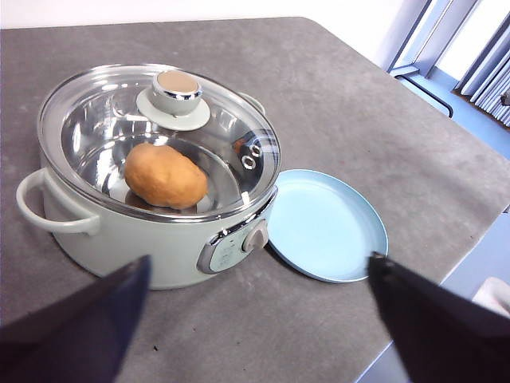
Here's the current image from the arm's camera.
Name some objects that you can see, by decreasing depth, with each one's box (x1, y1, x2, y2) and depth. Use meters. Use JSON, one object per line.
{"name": "light blue plate", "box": [269, 170, 388, 283], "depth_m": 0.529}
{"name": "glass pot lid", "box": [37, 65, 280, 222], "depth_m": 0.391}
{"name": "electric cooking pot", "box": [17, 65, 280, 289], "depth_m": 0.391}

